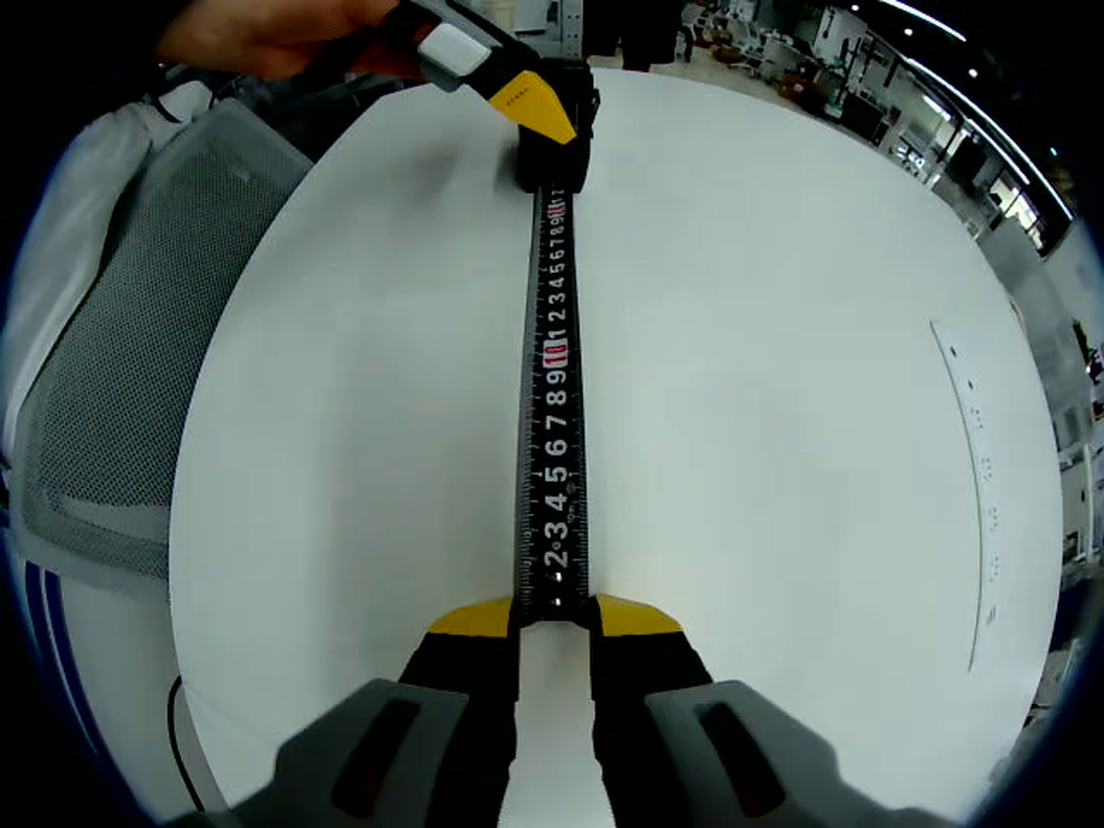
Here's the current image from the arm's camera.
I'd like to know the width of the tape measure seen at [554, 570]. In millimetres, please. Tell me briefly.
Answer:
Looks like 24 millimetres.
I'd like the distance from the camera to the tape measure seen at [554, 570]. In millimetres, please. Tell me briefly.
Answer:
Approximately 116 millimetres.
